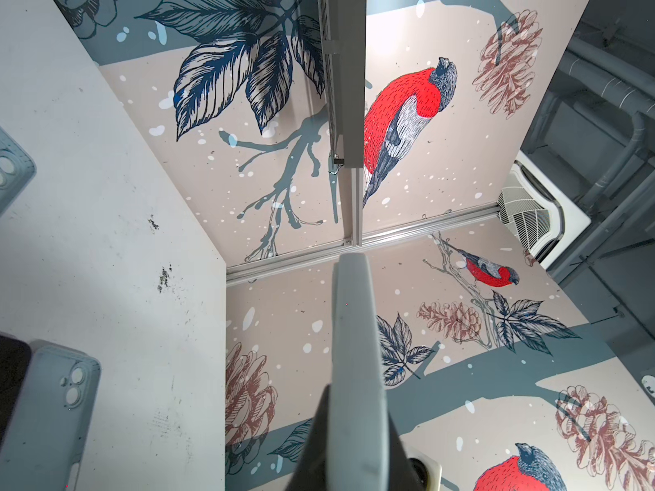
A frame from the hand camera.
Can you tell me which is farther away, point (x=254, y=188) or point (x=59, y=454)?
point (x=254, y=188)
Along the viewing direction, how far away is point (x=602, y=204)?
approx. 1806 millimetres
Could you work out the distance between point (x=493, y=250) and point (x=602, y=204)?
approx. 1738 millimetres
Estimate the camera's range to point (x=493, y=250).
approx. 854 millimetres
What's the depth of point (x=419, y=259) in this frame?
approx. 872 millimetres
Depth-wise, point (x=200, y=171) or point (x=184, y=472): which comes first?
point (x=184, y=472)
